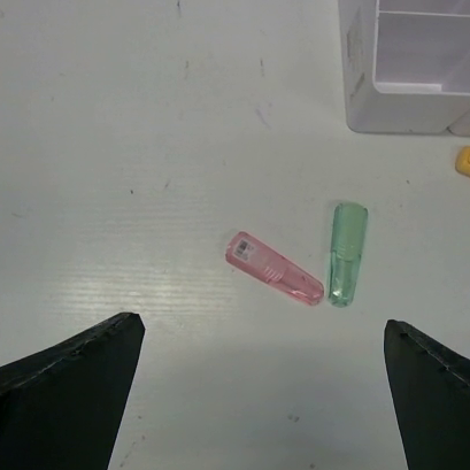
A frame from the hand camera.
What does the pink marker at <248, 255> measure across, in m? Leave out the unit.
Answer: 0.024
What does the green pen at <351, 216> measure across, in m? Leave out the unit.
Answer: 0.025
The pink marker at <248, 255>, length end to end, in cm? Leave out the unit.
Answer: 8.5
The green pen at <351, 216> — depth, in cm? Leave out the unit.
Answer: 36.9
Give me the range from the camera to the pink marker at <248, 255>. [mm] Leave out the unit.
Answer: 353
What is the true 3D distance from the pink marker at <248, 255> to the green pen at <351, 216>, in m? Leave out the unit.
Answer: 0.090
